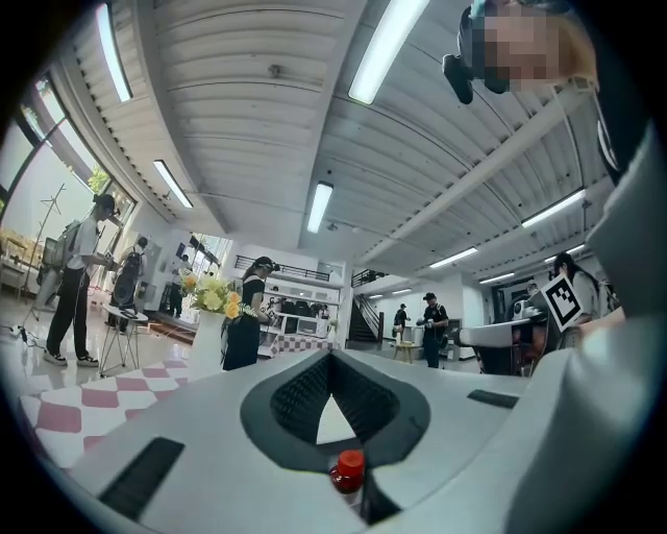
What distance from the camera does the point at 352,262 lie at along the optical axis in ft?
14.442

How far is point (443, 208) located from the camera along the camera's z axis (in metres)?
2.022

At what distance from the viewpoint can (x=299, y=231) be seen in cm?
321.0

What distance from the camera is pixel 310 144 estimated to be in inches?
56.08

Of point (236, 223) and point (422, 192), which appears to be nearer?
point (422, 192)

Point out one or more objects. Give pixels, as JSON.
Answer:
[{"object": "red-capped small bottle", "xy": [350, 471]}]

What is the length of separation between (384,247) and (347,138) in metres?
2.493

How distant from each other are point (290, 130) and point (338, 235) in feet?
7.856

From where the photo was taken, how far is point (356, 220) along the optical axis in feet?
9.849

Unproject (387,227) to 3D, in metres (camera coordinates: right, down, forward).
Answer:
(1.085, -0.783, 3.081)

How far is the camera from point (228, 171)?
200.3cm

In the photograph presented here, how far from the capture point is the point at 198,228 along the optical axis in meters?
3.398

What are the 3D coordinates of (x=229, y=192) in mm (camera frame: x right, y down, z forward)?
(-1931, -1368, 2454)

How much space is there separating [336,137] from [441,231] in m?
2.661

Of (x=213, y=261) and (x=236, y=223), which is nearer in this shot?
(x=236, y=223)

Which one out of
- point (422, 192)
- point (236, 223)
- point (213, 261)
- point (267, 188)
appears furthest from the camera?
point (213, 261)

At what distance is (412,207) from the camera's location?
2.399 metres

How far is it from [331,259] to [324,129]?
3160 mm
